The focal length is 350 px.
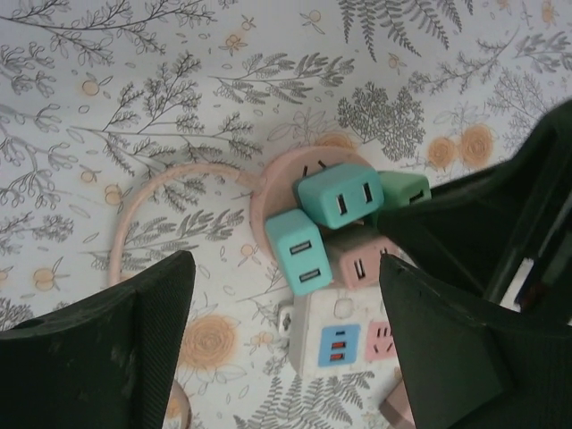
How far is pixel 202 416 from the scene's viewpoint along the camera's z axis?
11.01 inches

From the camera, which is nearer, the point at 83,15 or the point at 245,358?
the point at 83,15

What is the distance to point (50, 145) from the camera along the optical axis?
213mm

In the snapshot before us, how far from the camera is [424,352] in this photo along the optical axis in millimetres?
98

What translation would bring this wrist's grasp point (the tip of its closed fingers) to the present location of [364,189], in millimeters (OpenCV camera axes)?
(46, -34, 56)

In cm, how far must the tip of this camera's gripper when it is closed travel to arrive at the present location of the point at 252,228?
11.4

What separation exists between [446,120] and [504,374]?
28.9 cm

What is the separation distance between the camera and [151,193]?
0.778 ft

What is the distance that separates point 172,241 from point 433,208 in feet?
0.564

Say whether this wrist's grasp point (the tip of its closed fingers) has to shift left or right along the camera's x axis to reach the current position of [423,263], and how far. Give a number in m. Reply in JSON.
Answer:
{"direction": "right", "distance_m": 0.074}

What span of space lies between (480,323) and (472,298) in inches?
0.86

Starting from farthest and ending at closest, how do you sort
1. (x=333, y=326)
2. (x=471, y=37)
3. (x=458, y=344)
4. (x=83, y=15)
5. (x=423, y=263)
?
(x=471, y=37)
(x=333, y=326)
(x=83, y=15)
(x=423, y=263)
(x=458, y=344)

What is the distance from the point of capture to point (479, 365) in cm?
7.0

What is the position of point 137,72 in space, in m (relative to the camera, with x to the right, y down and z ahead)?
(-0.093, -0.091, 0.222)

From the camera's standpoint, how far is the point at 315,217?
0.704 ft

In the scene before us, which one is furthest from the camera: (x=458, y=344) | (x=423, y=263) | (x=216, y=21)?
(x=216, y=21)

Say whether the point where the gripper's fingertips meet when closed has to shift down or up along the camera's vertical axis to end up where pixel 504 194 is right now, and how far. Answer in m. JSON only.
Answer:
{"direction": "up", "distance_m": 0.027}

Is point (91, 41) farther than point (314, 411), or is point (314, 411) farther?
point (314, 411)

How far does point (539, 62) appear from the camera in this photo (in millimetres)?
330

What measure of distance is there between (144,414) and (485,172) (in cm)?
19.0

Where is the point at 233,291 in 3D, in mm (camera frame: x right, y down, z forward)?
(-38, 59, 270)

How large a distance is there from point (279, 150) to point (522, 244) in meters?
0.173

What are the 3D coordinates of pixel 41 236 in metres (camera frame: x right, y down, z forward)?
(-0.153, 0.013, 0.220)

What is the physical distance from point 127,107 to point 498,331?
9.07 inches

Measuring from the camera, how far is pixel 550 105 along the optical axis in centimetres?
34.5

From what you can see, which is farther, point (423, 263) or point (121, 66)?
point (121, 66)

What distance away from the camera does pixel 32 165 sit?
0.697 feet
